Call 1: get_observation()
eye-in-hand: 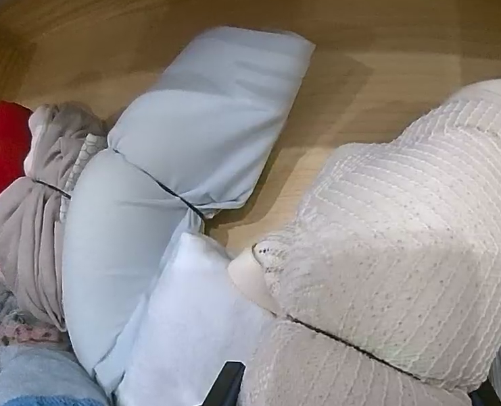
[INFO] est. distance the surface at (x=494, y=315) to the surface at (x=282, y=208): 0.113m
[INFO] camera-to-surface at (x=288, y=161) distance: 0.190m
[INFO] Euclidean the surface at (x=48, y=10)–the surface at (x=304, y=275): 0.323m
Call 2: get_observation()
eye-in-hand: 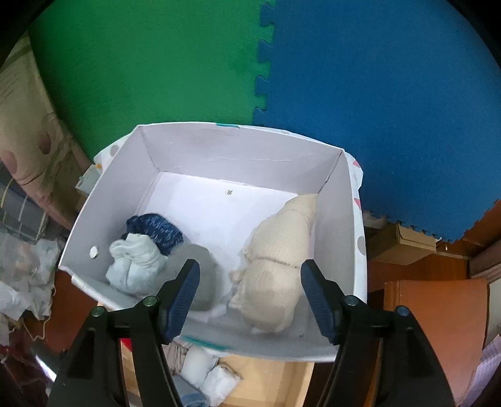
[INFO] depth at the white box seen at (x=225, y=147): 0.250m
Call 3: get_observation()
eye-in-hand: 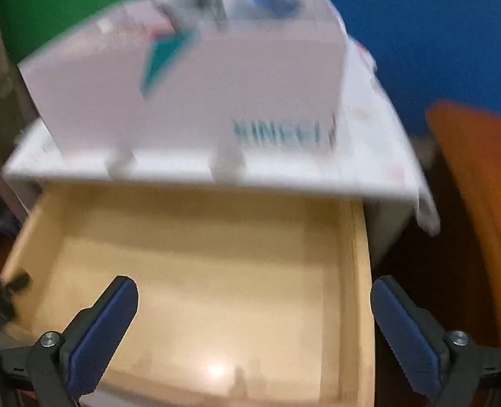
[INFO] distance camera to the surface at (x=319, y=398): 0.224m
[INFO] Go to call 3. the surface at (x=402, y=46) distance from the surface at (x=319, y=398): 0.596m
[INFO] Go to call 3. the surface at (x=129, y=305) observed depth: 0.097m
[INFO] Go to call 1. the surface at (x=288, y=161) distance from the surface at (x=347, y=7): 0.098m
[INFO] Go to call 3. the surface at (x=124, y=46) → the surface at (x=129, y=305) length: 0.164m
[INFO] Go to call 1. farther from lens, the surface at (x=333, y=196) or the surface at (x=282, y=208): the surface at (x=282, y=208)
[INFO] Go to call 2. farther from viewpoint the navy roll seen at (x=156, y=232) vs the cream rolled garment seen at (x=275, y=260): the navy roll
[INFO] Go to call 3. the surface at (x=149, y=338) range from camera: 0.266m
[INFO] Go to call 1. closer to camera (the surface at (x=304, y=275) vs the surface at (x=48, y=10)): the surface at (x=304, y=275)
